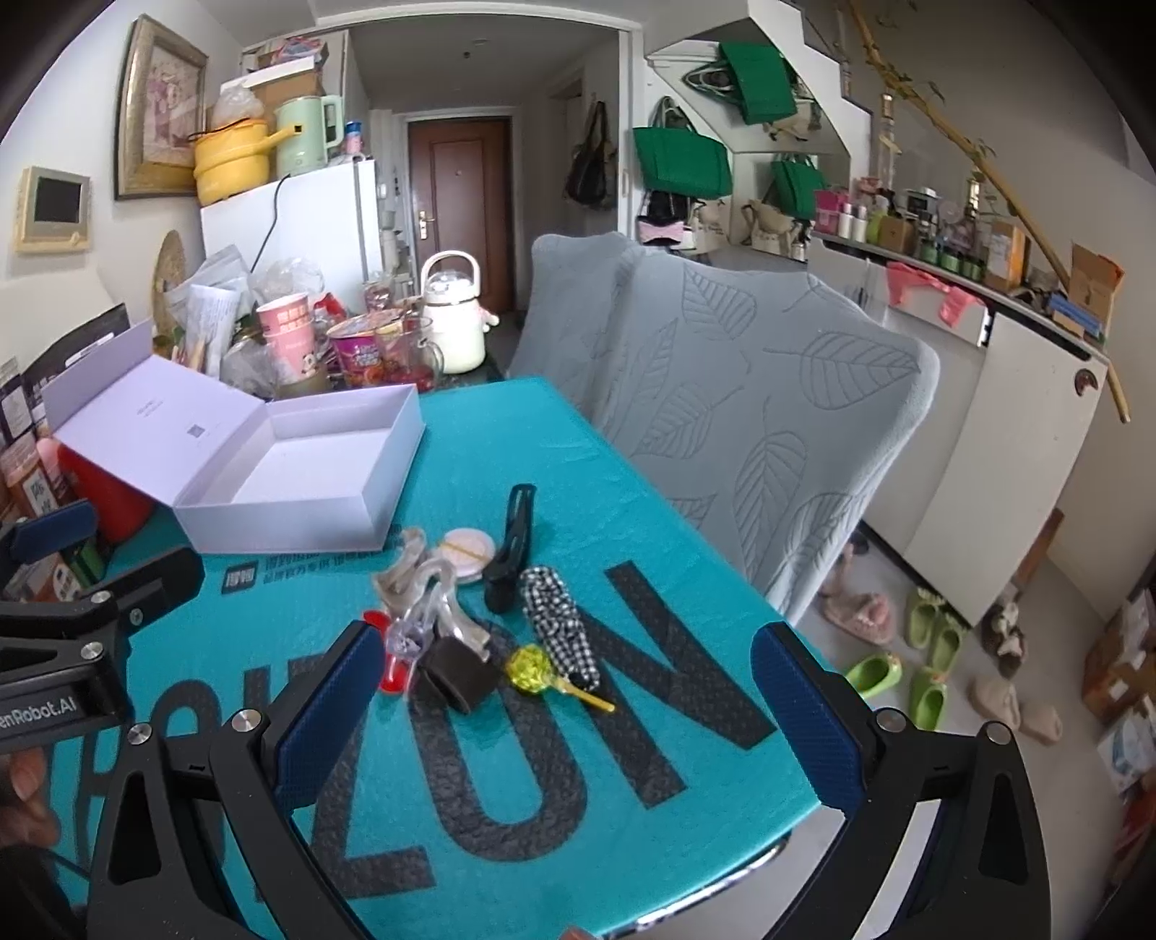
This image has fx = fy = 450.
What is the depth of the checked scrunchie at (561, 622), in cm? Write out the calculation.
True size ≈ 3.0 cm
Edge pixels: (540, 643), (583, 623)
Apparent size = √((583 − 540)² + (643 − 623)²) = 47 px
Depth = focal length × true size / apparent size = 450 × 3.0 / 47 = 28.7 cm
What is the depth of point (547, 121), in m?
2.50
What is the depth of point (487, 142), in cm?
298.4
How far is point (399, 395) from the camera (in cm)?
49.9
